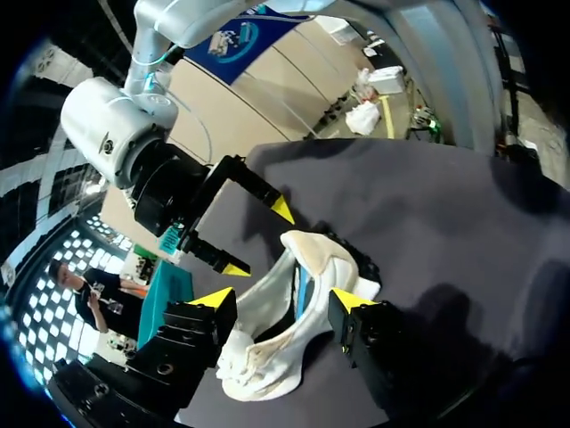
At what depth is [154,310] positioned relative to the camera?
383 mm

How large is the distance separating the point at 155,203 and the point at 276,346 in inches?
6.13

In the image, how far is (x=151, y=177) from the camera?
0.391 feet

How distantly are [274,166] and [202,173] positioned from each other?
0.442 meters

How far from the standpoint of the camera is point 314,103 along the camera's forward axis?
2.069m

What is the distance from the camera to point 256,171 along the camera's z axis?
69.8 centimetres

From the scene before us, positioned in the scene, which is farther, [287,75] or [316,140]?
[287,75]

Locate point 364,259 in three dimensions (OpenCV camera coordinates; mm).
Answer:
(99, 49, 211)

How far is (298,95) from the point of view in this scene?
6.376 feet

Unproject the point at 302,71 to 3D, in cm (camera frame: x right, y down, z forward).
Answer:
(23.2, -179.9, 179.0)

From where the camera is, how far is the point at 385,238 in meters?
0.220

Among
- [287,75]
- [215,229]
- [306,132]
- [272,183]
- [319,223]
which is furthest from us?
[306,132]

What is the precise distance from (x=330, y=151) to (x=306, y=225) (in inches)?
7.58

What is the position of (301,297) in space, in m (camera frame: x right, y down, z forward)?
(0.016, 0.070, 0.157)

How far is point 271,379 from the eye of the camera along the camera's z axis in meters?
0.157

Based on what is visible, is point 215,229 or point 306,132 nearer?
point 215,229

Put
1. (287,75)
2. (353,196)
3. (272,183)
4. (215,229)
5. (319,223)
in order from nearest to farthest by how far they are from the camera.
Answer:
(353,196) < (319,223) < (272,183) < (215,229) < (287,75)

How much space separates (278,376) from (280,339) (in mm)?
80

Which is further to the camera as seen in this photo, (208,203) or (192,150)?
(192,150)

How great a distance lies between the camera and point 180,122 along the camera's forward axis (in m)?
1.634

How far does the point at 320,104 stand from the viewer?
2.101 metres

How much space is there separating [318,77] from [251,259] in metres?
2.453

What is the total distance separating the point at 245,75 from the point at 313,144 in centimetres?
183.2
